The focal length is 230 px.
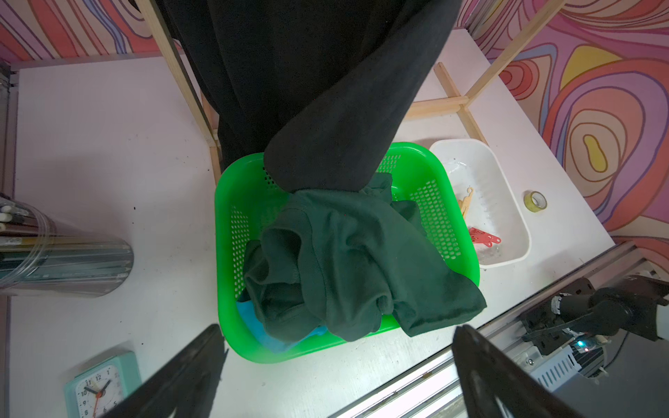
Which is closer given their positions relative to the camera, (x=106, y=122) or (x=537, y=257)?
(x=106, y=122)

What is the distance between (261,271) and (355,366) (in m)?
0.26

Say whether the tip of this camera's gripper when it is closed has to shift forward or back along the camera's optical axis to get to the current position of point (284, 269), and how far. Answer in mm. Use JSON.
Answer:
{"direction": "forward", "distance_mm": 119}

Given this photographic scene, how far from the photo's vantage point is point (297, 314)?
25.0 centimetres

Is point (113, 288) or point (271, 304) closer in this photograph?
point (271, 304)

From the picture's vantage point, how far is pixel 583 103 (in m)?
0.59

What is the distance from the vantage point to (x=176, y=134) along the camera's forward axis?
0.45 meters

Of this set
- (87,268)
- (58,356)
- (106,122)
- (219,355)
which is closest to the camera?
(219,355)

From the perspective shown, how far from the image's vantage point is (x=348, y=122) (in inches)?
6.59

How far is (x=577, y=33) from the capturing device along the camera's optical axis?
0.57 meters

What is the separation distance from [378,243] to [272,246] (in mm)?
104

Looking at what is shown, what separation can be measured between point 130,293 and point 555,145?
1.03 m

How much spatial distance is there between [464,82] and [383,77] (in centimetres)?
67.2

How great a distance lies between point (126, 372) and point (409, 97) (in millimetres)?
437

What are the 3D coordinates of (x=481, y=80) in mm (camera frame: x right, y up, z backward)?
(333, 269, -534)

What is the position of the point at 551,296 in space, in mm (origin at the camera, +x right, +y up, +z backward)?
(435, -171, -471)

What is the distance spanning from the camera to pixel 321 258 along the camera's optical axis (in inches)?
9.07

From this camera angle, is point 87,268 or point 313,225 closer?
point 313,225

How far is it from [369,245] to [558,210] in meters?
0.60

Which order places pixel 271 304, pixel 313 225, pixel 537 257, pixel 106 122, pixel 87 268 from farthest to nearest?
pixel 537 257 > pixel 106 122 > pixel 87 268 > pixel 271 304 > pixel 313 225

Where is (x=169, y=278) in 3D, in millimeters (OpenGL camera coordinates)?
(-259, -106, -363)

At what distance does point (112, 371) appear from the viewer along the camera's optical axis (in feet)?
0.96

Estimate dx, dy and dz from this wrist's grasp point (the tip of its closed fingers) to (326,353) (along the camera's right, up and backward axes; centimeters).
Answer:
(-1.5, -16.8, -27.4)

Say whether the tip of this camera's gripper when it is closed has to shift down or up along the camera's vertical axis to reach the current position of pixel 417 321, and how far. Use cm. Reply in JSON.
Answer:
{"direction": "down", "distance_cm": 8.5}

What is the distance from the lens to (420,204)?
0.45 m

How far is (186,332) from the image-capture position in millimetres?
343

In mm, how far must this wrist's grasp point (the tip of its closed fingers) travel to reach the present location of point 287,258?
133
